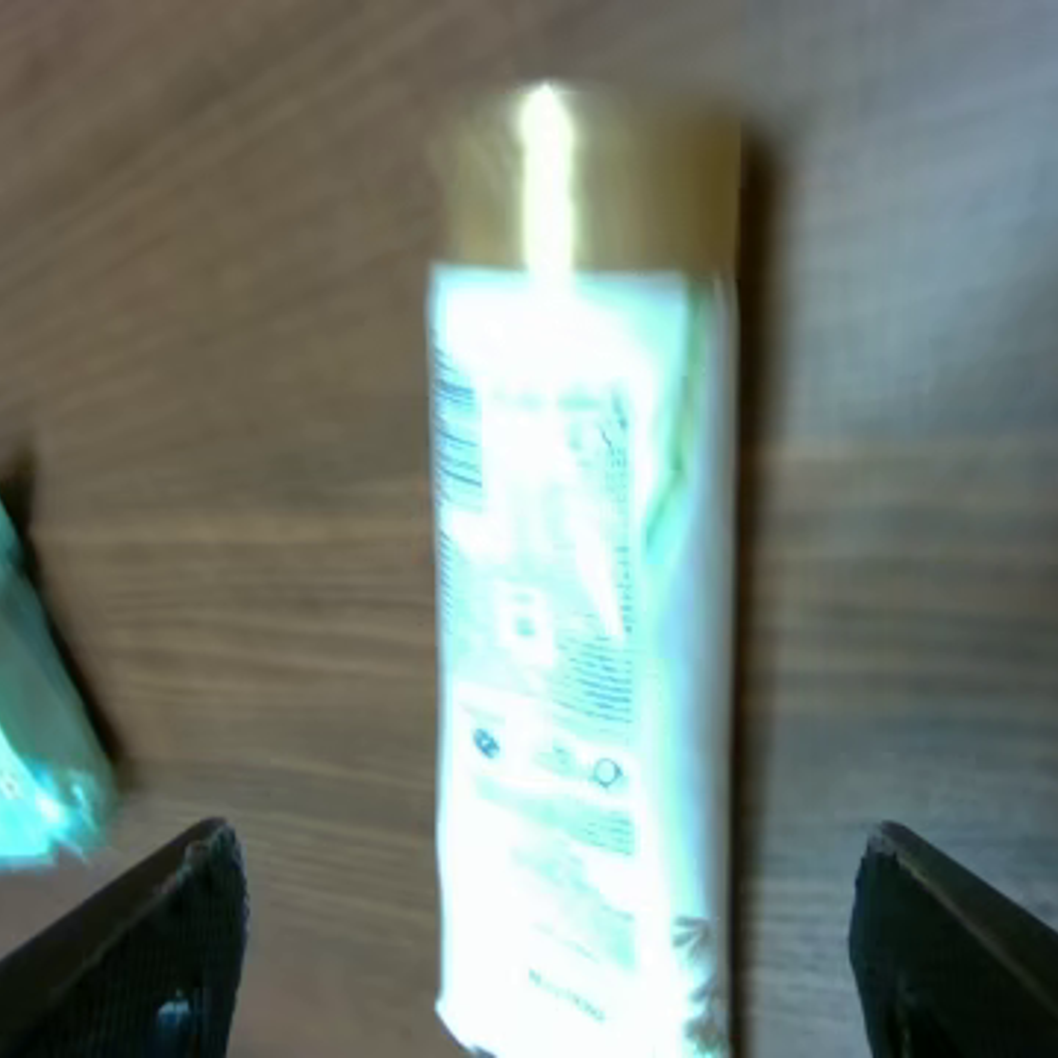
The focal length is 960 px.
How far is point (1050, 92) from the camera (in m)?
0.141
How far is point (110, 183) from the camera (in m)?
0.237
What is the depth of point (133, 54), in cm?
22.5
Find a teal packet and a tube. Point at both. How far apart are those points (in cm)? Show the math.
Teal packet: at (7, 762), depth ≈ 26.3 cm
Tube: at (583, 289), depth ≈ 14.4 cm
Offset in the image plane ≈ 18.5 cm
Depth offset = 26.3 - 14.4 = 11.9 cm
Straight-line distance = √(offset in the image plane² + depth offset²) = √(18.5² + 11.9²) = 22.0 cm
